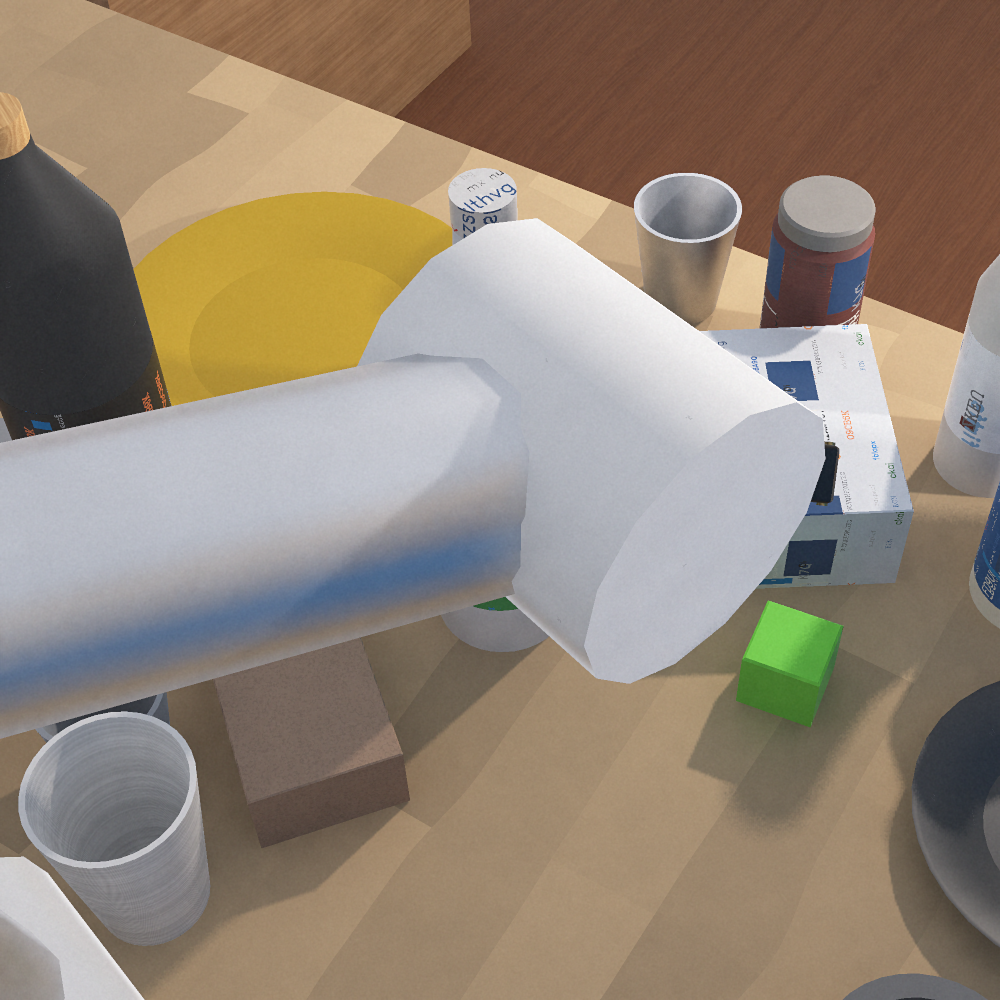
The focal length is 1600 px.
The camera depth at the spot at x=264, y=342 is 1067 mm.
Measured from the camera, the jar located at x=819, y=254 sits behind the spot at x=182, y=923 by 155 mm.
In the comparison between the cube located at x=788, y=663 and the cup located at x=684, y=262, the closer to the camera is the cube.
In camera coordinates, the spot at x=619, y=297 has a depth of 422 mm.
In this image, the spot at x=709, y=54 is behind the spot at x=23, y=102 by roughly 1581 mm.
